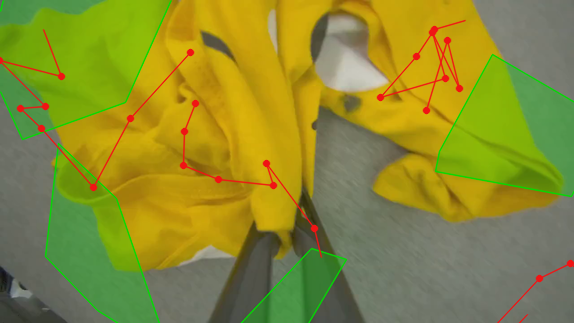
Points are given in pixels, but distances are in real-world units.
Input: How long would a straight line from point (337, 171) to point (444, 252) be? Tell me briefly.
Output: ~8.1 cm
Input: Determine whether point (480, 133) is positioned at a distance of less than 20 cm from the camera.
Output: Yep
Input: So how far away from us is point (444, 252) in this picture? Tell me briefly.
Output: 12.7 cm.
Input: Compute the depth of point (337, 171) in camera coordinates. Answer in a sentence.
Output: That's 12.0 cm.
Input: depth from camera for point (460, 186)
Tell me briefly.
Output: Looks like 10.7 cm.
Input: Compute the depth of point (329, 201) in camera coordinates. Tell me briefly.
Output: Depth: 12.0 cm.
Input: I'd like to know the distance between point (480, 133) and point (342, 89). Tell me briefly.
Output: Around 7.2 cm.
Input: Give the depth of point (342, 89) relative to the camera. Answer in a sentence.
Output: The camera is 10.9 cm from point (342, 89).
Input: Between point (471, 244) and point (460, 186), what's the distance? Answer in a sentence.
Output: The distance is about 5.0 cm.
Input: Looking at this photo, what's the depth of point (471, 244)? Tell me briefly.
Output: Depth: 12.9 cm.
